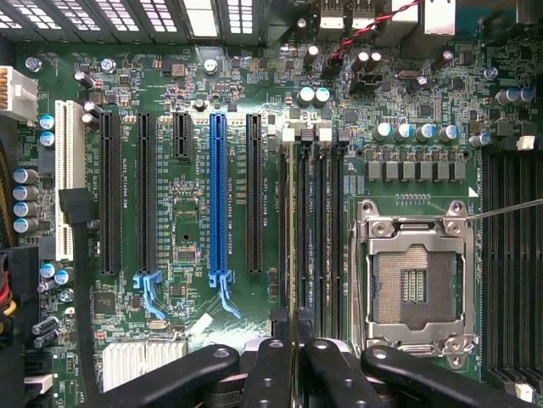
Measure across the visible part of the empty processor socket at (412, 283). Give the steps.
True size ≈ 7.0 cm
Opposite edges: (363, 283), (474, 284)
Size in pixels = √((474 - 363)² + (284 - 283)²) = 111 px
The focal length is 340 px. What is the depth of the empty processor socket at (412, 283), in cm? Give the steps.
Depth = focal length · true size / size in pixels = 340 · 7.0 / 111 = 21.4 cm
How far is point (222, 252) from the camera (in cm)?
18.9
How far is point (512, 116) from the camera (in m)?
0.206
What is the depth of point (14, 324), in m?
0.169
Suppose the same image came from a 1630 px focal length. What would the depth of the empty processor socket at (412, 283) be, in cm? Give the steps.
Depth = focal length · true size / size in pixels = 1630 · 7.0 / 111 = 102.8 cm
